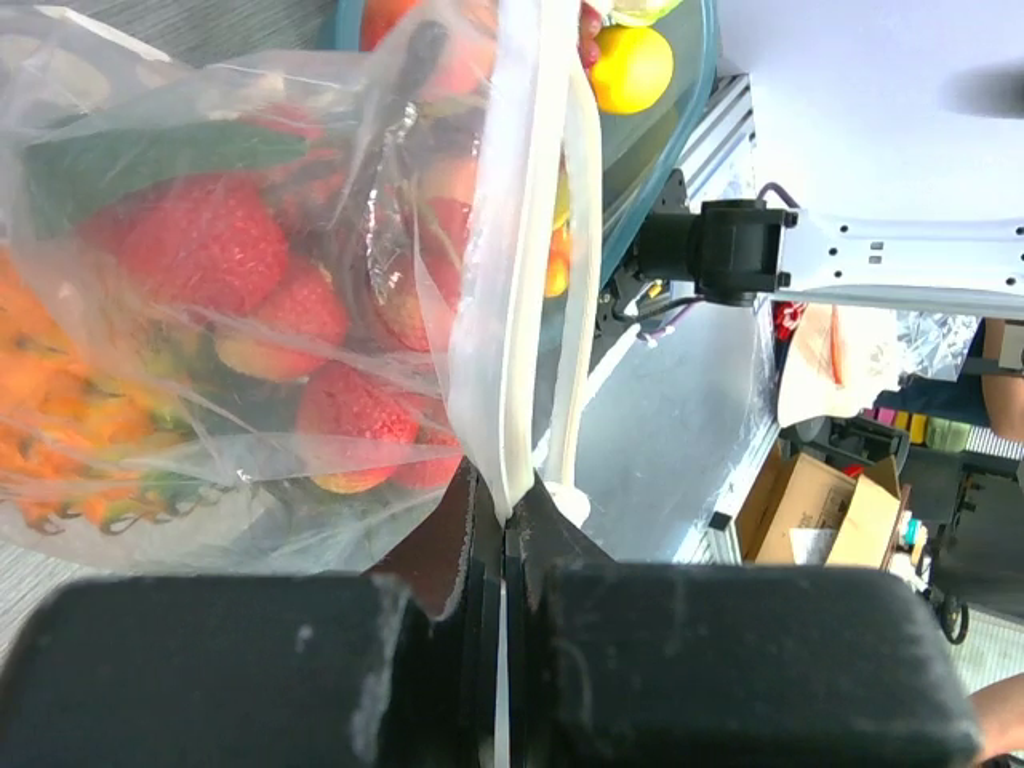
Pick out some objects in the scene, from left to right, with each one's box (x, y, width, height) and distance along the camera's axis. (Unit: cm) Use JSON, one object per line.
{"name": "blue basket", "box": [323, 0, 395, 283], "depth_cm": 52.4}
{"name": "yellow toy lemon", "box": [589, 26, 85, 89], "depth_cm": 46.8}
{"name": "cardboard box", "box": [736, 454, 165, 114], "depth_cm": 135.6}

